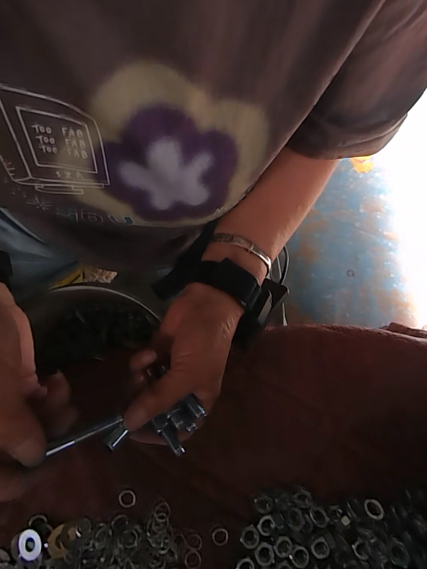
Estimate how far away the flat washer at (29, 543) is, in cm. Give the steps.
Opposite edges: (29, 528), (29, 561)
Physical span ~ 2.7 cm
Apparent span = 561 - 528 = 33 px
Focal length ~ 290 px
Depth = focal length * physical span / apparent span = 290 * 2.7 / 33 = 23.7 cm
